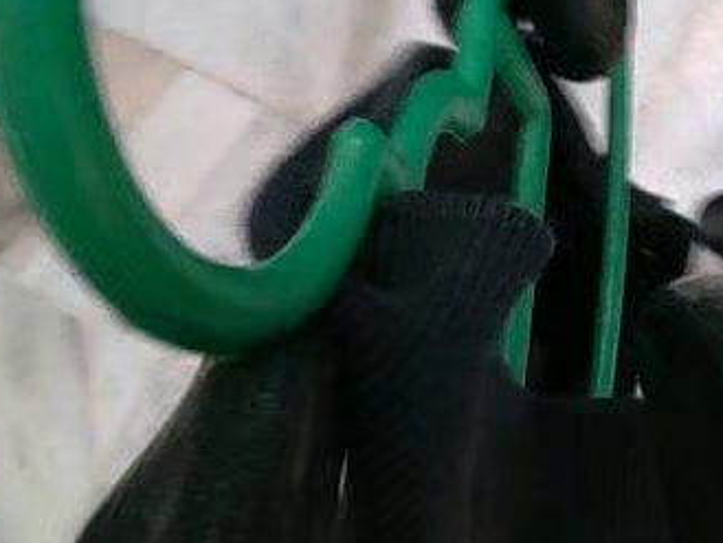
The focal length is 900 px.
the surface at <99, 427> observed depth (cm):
98
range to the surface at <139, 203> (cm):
6
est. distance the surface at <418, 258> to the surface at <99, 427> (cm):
96
